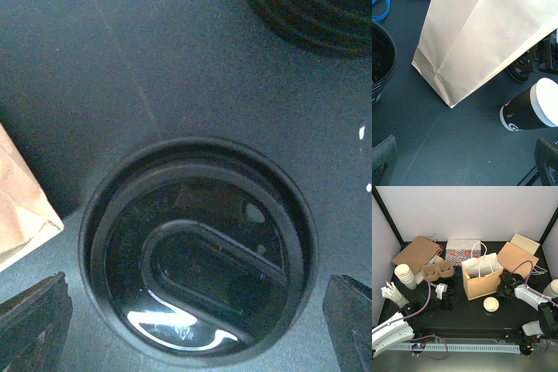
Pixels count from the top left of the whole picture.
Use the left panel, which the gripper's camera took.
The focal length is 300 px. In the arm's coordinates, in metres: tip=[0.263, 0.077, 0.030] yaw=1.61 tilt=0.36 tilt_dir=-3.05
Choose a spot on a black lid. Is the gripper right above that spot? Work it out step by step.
Black lid: pixel (196, 252)
Where the gripper would land: (198, 285)
Offset right in the image ≈ -0.001 m
Offset up in the image ≈ 0.011 m
Image right, in the arm's axes = (cos(yaw), sin(yaw)) = (cos(1.61), sin(1.61)) = (-0.039, 0.999)
Image up, in the arm's axes = (-sin(yaw), cos(yaw)) = (-0.999, -0.039)
Move = offset right * image right + offset up * image up = -0.001 * (-0.039, 0.999) + 0.011 * (-0.999, -0.039) = (-0.011, -0.001) m
Target = tip + move = (0.263, 0.077) + (-0.011, -0.001) = (0.252, 0.076) m
Length of the move = sqrt((-0.011)^2 + (-0.001)^2) = 0.011 m
Lined up (within 0.02 m)? 0.011 < 0.02, so yes
